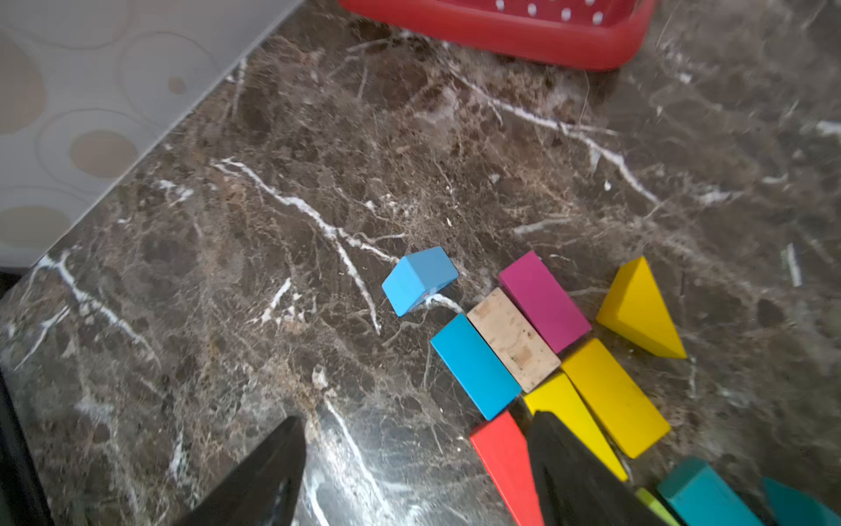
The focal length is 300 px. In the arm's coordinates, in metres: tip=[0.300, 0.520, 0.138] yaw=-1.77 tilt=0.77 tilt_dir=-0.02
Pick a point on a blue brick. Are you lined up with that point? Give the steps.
Blue brick: at (699, 495)
Going straight down, the gripper lands at: (449, 388)
Error right in the picture ≈ 0.137 m
Error up in the picture ≈ -0.047 m
Picture right, in the arm's axes = (cos(yaw), sin(yaw)) = (cos(-1.77), sin(-1.77)) = (-0.198, -0.980)
Picture up, in the arm's axes = (-sin(yaw), cos(yaw)) = (0.980, -0.198)
Move = error right · picture right + error up · picture up = 0.137 · (-0.198, -0.980) + (-0.047) · (0.980, -0.198) = (-0.073, -0.125) m
Target = tip + move = (0.300, 0.520) + (-0.073, -0.125) = (0.227, 0.395) m
Distance to move = √((-0.073)² + (-0.125)²) = 0.145 m
Lined up (within 0.02 m)? 0.145 ≥ 0.02, so no
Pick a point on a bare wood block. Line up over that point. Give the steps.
Bare wood block: at (524, 353)
Going straight down, the gripper lands at: (449, 388)
Error right in the picture ≈ 0.051 m
Error up in the picture ≈ 0.022 m
Picture right, in the arm's axes = (cos(yaw), sin(yaw)) = (cos(-1.77), sin(-1.77)) = (-0.198, -0.980)
Picture up, in the arm's axes = (-sin(yaw), cos(yaw)) = (0.980, -0.198)
Move = error right · picture right + error up · picture up = 0.051 · (-0.198, -0.980) + 0.022 · (0.980, -0.198) = (0.011, -0.054) m
Target = tip + move = (0.300, 0.520) + (0.011, -0.054) = (0.311, 0.466) m
Distance to move = √(0.011² + (-0.054)²) = 0.055 m
Lined up to begin with (within 0.02 m)? 0.055 ≥ 0.02, so no
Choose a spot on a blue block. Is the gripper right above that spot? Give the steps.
Blue block: at (492, 388)
Going straight down, the gripper lands at: (449, 388)
Error right in the picture ≈ 0.029 m
Error up in the picture ≈ 0.003 m
Picture right, in the arm's axes = (cos(yaw), sin(yaw)) = (cos(-1.77), sin(-1.77)) = (-0.198, -0.980)
Picture up, in the arm's axes = (-sin(yaw), cos(yaw)) = (0.980, -0.198)
Move = error right · picture right + error up · picture up = 0.029 · (-0.198, -0.980) + 0.003 · (0.980, -0.198) = (-0.003, -0.029) m
Target = tip + move = (0.300, 0.520) + (-0.003, -0.029) = (0.297, 0.491) m
Distance to move = √((-0.003)² + (-0.029)²) = 0.029 m
Lined up (within 0.02 m)? 0.029 ≥ 0.02, so no
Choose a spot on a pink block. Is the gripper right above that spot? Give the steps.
Pink block: at (527, 280)
Going straight down, the gripper lands at: (449, 388)
Error right in the picture ≈ 0.057 m
Error up in the picture ≈ 0.069 m
Picture right, in the arm's axes = (cos(yaw), sin(yaw)) = (cos(-1.77), sin(-1.77)) = (-0.198, -0.980)
Picture up, in the arm's axes = (-sin(yaw), cos(yaw)) = (0.980, -0.198)
Move = error right · picture right + error up · picture up = 0.057 · (-0.198, -0.980) + 0.069 · (0.980, -0.198) = (0.056, -0.070) m
Target = tip + move = (0.300, 0.520) + (0.056, -0.070) = (0.356, 0.450) m
Distance to move = √(0.056² + (-0.070)²) = 0.090 m
Lined up (within 0.02 m)? 0.090 ≥ 0.02, so no
